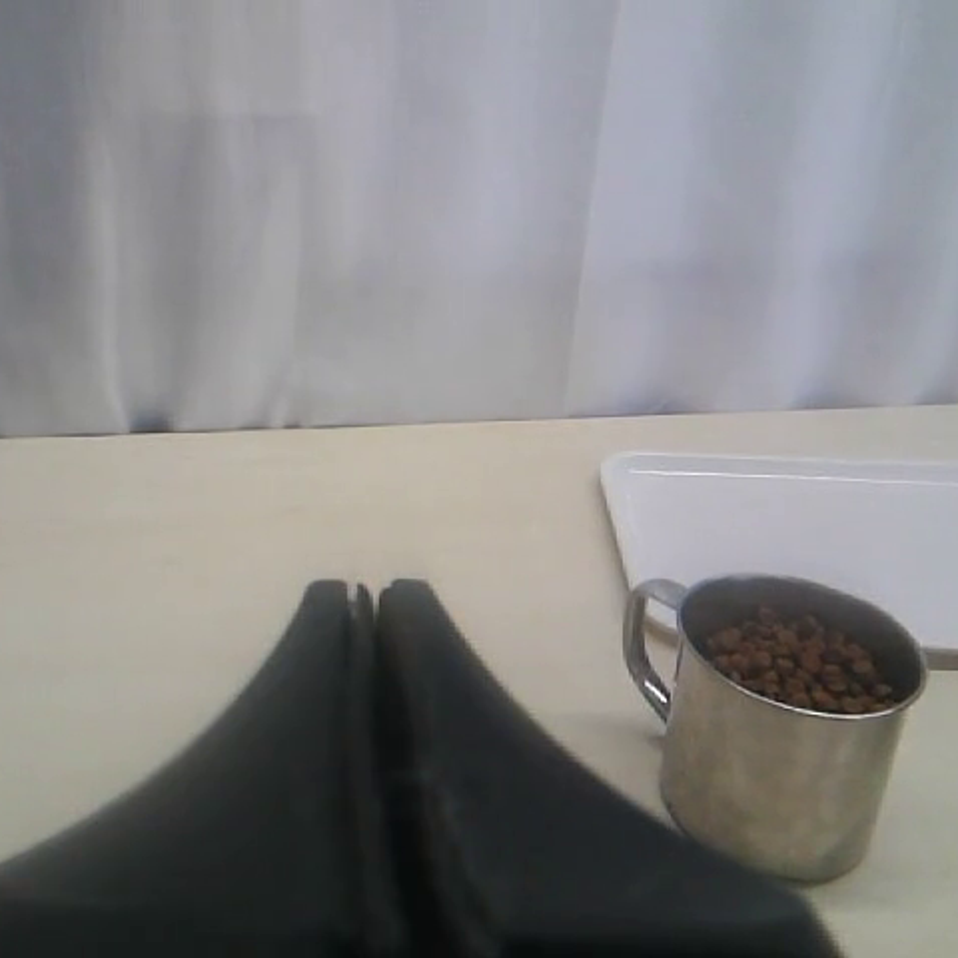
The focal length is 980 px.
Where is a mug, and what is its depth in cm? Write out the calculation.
Position in the image: (773, 783)
Endpoints: (629, 670), (891, 762)
Apparent size = sqrt((891 - 629)^2 + (762 - 670)^2) = 278 px
Actual size: about 10.1 cm
Distance from the camera = focal length * actual size / apparent size = 980 * 10.1 / 278 = 35.6 cm
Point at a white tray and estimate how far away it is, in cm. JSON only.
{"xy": [919, 537], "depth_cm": 56.5}
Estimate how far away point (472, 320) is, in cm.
68.2
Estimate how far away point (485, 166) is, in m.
0.635
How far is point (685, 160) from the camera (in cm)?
64.9
